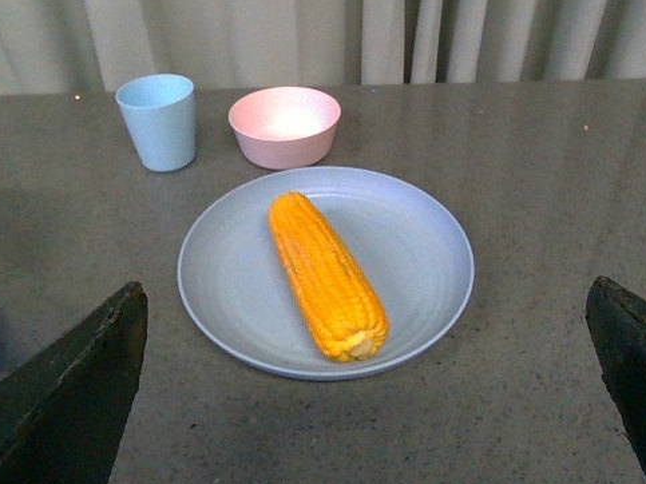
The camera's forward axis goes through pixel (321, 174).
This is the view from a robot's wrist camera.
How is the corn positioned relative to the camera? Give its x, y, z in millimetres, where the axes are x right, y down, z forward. (12, 85, 346)
